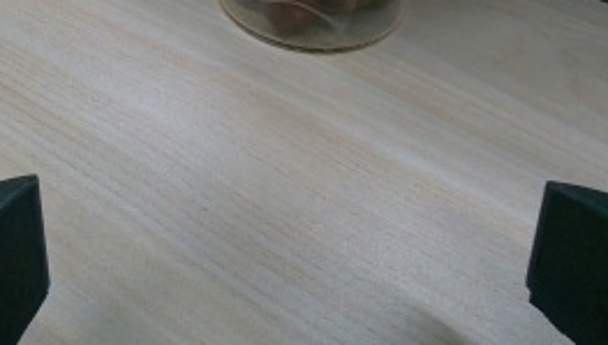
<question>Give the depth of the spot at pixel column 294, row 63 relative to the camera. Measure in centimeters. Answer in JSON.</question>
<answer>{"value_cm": 15}</answer>
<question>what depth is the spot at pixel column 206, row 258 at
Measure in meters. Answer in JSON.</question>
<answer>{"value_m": 0.11}</answer>
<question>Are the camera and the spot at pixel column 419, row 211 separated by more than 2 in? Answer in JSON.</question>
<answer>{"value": true}</answer>
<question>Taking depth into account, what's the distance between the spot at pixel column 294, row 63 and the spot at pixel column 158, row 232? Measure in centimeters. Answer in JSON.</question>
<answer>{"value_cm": 7}</answer>
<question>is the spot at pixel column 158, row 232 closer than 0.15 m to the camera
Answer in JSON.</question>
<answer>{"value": true}</answer>
